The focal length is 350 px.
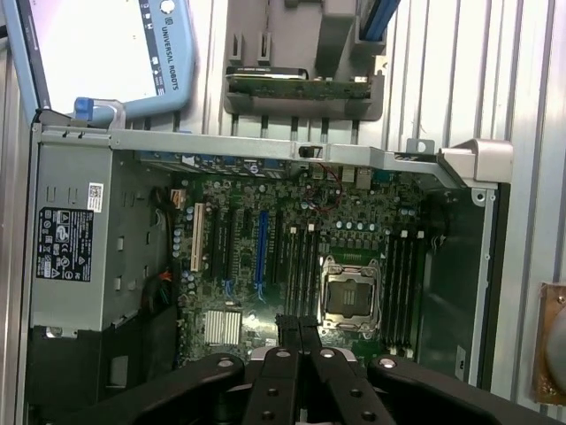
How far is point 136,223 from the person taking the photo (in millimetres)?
365

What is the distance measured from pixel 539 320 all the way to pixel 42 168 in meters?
0.606

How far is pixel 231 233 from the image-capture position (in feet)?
1.467

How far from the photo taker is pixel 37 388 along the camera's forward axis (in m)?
0.311

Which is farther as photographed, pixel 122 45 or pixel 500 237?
pixel 122 45

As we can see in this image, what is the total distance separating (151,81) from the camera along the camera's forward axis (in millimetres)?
444

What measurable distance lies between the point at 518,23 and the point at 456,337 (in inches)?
16.41

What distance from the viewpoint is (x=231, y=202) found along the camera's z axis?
1.478 feet

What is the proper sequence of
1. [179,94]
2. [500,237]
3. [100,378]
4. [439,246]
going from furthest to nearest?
[179,94], [439,246], [100,378], [500,237]

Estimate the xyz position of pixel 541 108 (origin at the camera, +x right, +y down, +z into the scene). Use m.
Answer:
(0.345, -0.143, 0.457)

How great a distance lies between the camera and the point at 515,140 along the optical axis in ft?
1.507

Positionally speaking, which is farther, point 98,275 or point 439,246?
point 439,246

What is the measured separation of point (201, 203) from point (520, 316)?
0.449 m

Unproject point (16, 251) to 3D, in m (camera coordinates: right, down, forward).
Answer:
(-0.376, 0.050, 0.487)

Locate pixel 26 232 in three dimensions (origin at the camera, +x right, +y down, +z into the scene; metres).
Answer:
(-0.230, 0.014, 0.309)

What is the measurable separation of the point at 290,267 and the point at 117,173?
23.3cm

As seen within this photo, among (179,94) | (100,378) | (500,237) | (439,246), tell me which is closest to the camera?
(500,237)

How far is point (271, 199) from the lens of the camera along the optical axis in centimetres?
44.9

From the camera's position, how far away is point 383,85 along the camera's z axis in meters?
0.453

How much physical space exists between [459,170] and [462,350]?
17.0 centimetres

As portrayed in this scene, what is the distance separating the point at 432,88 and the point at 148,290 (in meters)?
0.440

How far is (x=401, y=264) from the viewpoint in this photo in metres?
0.442

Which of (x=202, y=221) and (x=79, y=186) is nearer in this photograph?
(x=79, y=186)
